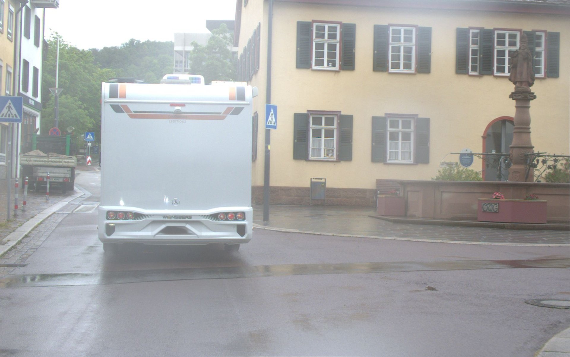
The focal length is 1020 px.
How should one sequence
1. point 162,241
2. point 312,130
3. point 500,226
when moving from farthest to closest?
point 312,130, point 500,226, point 162,241

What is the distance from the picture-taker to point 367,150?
34384mm

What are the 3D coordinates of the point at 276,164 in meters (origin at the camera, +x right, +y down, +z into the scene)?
(-0.21, -0.36, 33.95)

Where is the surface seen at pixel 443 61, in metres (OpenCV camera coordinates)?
(5.49, -3.83, 34.76)

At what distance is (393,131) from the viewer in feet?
113

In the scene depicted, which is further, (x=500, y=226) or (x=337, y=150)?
(x=337, y=150)

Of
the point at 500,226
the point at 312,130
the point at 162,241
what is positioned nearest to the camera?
the point at 162,241

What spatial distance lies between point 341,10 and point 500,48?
18.5ft

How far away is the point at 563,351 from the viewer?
306 inches

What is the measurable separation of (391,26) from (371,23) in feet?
2.24

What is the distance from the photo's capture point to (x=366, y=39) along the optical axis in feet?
113

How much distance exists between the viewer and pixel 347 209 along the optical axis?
34.2m

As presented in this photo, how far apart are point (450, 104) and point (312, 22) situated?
5.46 metres

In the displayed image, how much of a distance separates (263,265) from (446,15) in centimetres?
2212

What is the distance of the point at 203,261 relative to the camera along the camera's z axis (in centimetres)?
1458

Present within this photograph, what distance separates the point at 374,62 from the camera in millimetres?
34479

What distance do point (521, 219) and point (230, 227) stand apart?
10.2 metres

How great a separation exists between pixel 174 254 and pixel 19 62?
4357 cm

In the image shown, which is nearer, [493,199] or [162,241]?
[162,241]

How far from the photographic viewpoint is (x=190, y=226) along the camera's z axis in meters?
14.4

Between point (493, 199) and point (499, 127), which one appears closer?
point (493, 199)

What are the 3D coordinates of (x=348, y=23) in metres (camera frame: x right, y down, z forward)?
(2.21, -5.07, 34.45)

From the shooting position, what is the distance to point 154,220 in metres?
14.4
